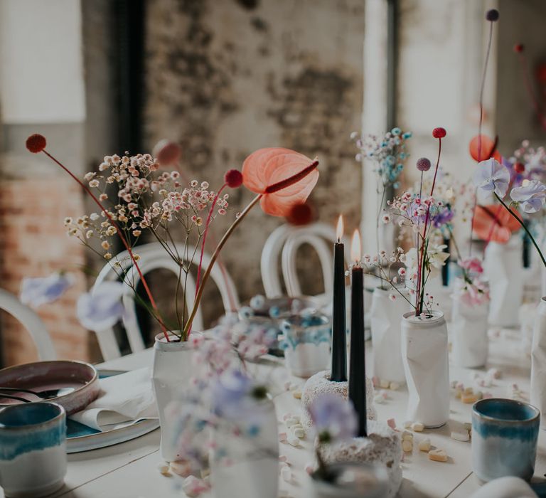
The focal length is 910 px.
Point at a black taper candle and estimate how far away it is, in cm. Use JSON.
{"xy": [357, 350], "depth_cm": 85.0}
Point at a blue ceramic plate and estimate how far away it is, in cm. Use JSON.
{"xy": [106, 437], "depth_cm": 98.8}
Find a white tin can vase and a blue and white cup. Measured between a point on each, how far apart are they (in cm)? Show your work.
White tin can vase: at (426, 368), depth ≈ 101.8 cm
Blue and white cup: at (504, 438), depth ≈ 87.5 cm
Gap in the image plane ≈ 7.1 cm
Depth gap = 101.8 − 87.5 = 14.3 cm
Total distance = √(gap in the image plane² + depth gap²) = √(7.1² + 14.3²) = 16.0 cm
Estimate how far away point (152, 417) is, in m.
1.033
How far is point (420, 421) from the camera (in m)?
1.027
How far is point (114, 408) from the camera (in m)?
1.024
